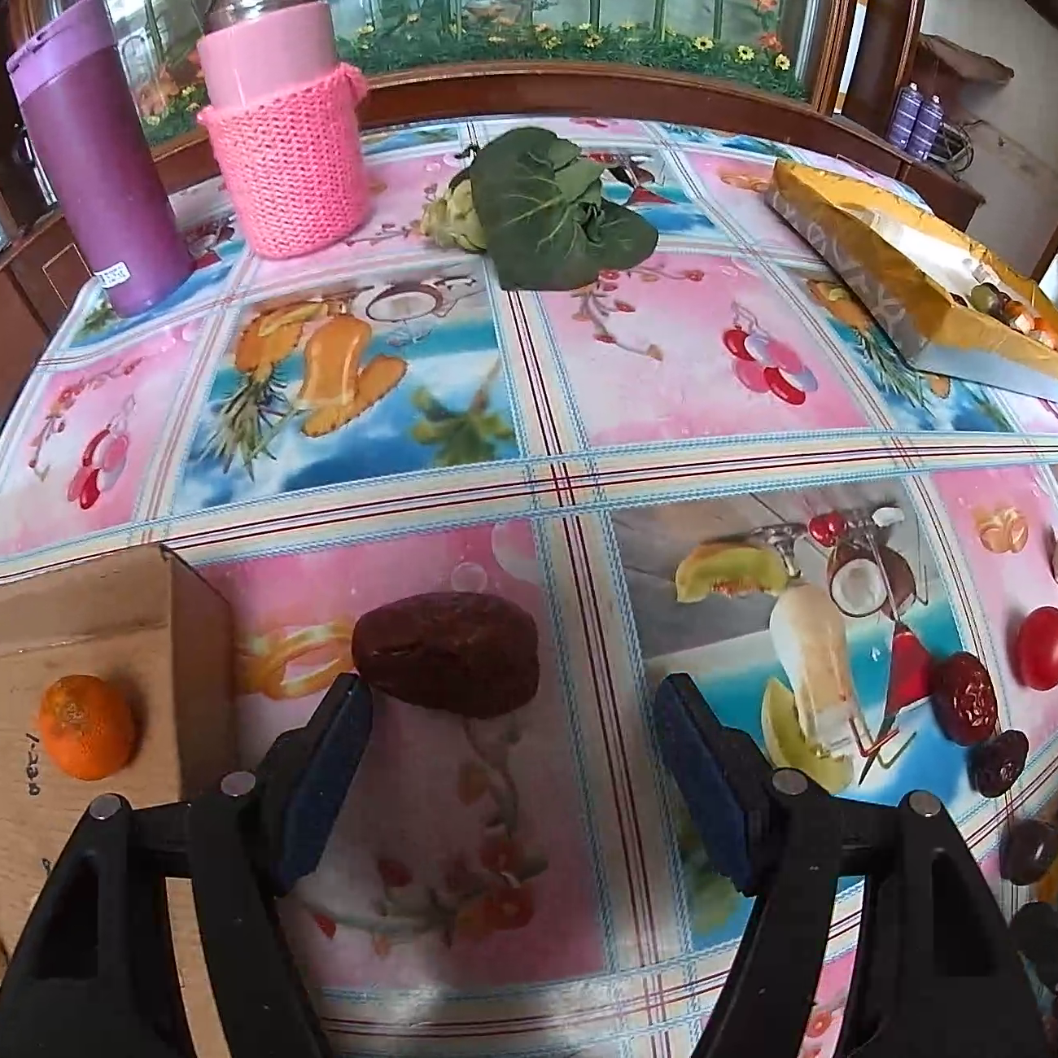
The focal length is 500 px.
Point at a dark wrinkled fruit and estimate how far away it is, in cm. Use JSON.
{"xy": [456, 652], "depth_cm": 10.5}
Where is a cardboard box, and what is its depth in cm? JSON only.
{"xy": [134, 618], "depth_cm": 11.5}
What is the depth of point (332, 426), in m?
0.16
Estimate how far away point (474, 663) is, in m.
0.10
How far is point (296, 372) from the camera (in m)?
0.18
